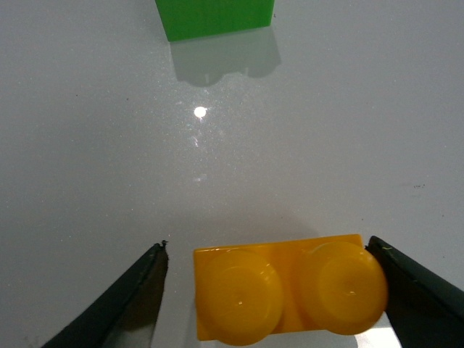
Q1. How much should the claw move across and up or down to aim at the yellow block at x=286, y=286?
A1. 0.009 m right, 0.008 m down.

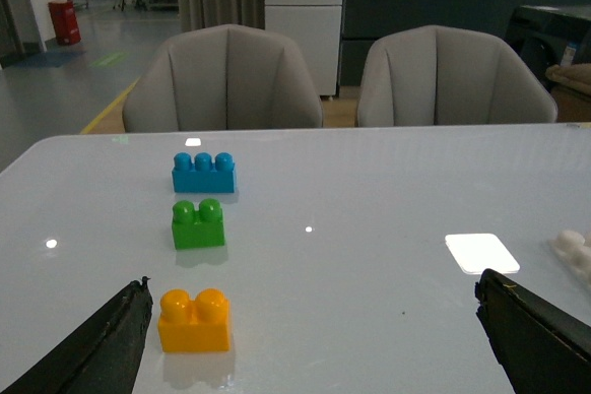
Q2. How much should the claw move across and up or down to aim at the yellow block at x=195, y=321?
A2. 0.072 m left, 0.218 m down.

